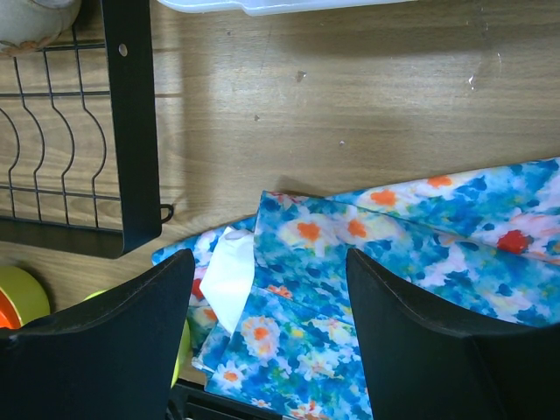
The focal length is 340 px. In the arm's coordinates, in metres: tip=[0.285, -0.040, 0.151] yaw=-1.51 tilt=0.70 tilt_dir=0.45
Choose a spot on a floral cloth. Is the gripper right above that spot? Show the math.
Floral cloth: pixel (473, 236)
Where the gripper would land: (322, 201)
Offset right in the image ≈ 0.110 m
Offset up in the image ≈ -0.023 m
Image right, in the arm's axes = (cos(yaw), sin(yaw)) = (cos(-1.51), sin(-1.51)) = (0.061, -0.998)
Image up, in the arm's axes = (-sin(yaw), cos(yaw)) = (0.998, 0.061)
Move = offset right × image right + offset up × image up = 0.110 × (0.061, -0.998) + (-0.023) × (0.998, 0.061) = (-0.016, -0.111) m
Goal = tip + move = (0.285, -0.040) + (-0.016, -0.111) = (0.269, -0.151) m
Distance to move = √((-0.016)² + (-0.111)²) = 0.112 m
Lined up (within 0.02 m)? 0.112 ≥ 0.02, so no
